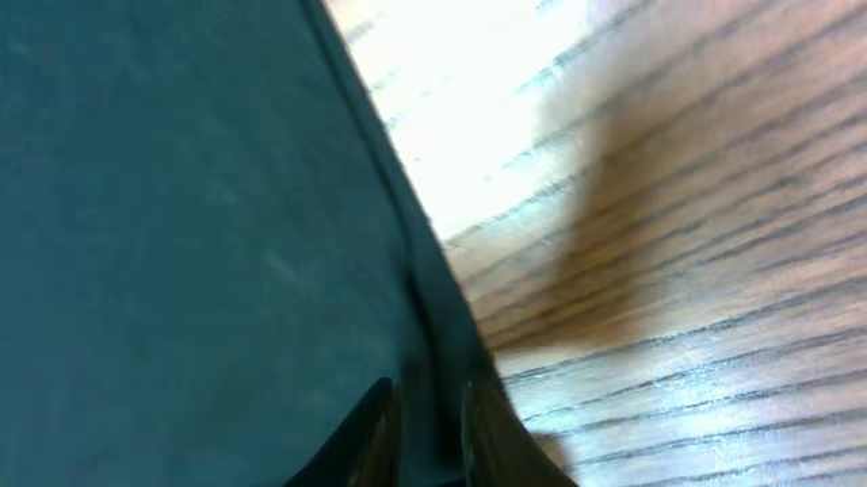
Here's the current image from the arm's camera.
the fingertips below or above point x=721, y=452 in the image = above
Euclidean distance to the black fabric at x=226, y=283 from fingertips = 7 cm
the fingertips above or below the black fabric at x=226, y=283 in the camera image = below
